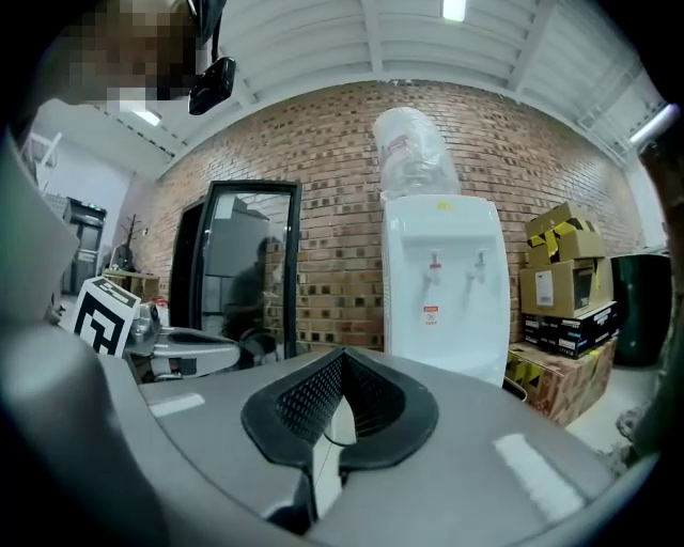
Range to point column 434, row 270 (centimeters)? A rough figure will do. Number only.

30

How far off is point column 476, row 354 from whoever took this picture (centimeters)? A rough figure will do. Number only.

30

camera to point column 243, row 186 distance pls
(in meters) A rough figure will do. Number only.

0.53

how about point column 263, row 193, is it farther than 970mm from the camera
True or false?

False.

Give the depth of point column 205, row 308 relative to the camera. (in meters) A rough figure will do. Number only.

0.46

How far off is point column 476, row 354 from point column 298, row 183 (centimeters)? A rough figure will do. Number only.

78

